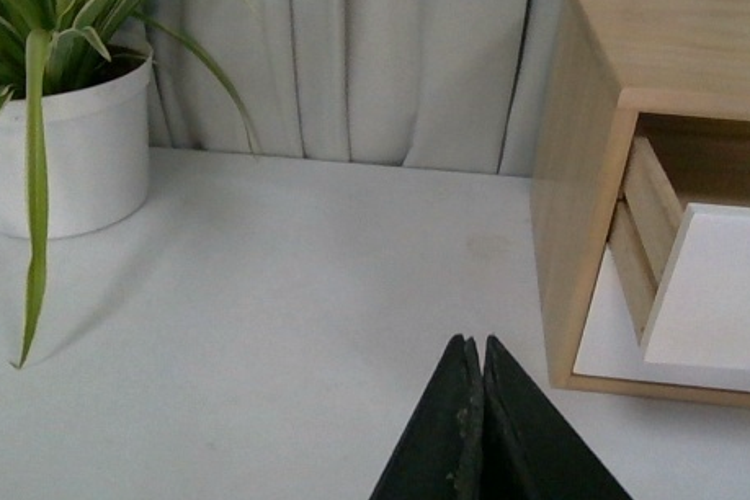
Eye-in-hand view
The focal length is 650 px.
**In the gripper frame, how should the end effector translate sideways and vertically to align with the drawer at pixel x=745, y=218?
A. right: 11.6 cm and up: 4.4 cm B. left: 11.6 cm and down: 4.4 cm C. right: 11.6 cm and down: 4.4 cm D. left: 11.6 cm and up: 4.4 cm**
C. right: 11.6 cm and down: 4.4 cm

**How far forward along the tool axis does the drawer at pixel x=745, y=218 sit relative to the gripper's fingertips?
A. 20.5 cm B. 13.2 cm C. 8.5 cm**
B. 13.2 cm

